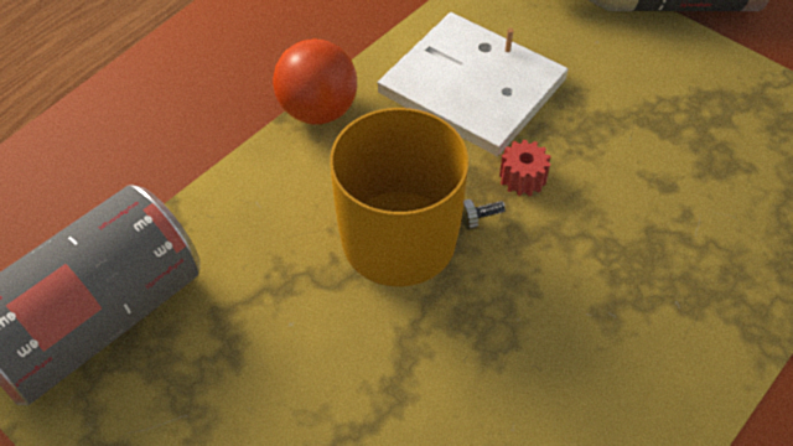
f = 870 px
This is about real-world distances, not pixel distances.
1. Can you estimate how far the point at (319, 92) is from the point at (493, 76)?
13.2 centimeters
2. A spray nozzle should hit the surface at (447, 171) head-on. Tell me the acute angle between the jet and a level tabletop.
1°
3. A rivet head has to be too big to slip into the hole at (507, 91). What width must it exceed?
0.9 centimeters
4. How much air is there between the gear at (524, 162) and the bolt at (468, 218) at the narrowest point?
1.7 centimeters
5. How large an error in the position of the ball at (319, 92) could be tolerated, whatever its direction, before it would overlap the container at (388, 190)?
5.6 centimeters
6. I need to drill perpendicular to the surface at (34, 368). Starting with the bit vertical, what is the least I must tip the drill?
70°
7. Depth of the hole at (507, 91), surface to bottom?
0.4 centimeters
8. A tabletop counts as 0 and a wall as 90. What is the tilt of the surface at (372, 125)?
90°
